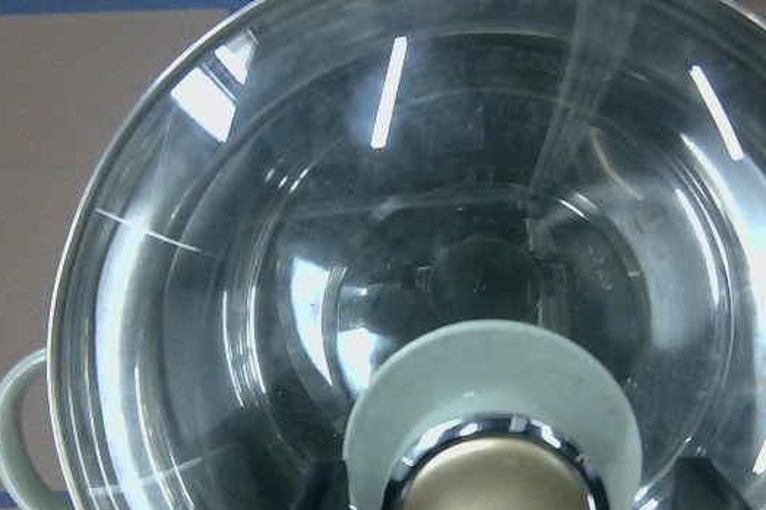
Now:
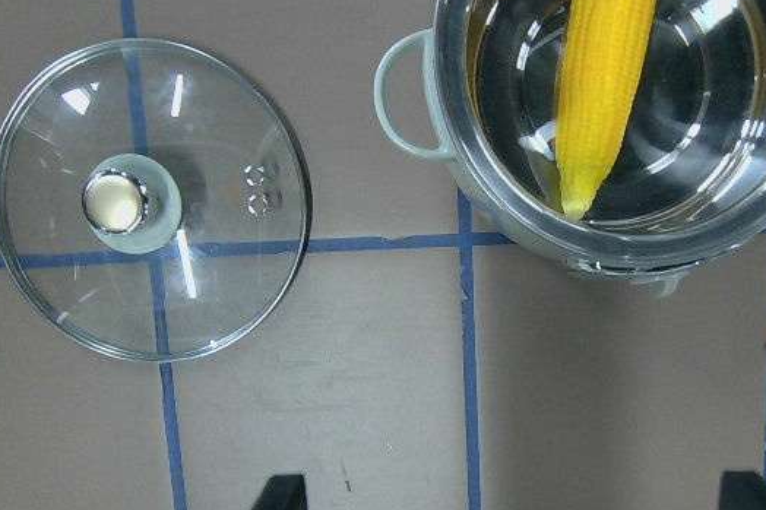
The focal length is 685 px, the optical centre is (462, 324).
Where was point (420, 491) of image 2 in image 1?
out of view
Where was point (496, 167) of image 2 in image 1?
out of view
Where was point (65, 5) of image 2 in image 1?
out of view
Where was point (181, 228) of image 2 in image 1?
out of view
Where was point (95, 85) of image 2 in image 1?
out of view
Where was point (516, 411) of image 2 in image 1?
out of view
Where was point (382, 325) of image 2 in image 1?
out of view
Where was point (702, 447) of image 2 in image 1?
out of view
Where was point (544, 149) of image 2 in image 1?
hidden
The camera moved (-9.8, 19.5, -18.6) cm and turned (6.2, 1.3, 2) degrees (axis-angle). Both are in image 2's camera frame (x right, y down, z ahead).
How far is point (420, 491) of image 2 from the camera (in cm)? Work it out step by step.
In image 1: out of view, so can't triangulate
Depth: about 55.8 cm
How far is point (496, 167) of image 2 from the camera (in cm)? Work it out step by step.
In image 1: out of view, so can't triangulate
Depth: about 38.4 cm
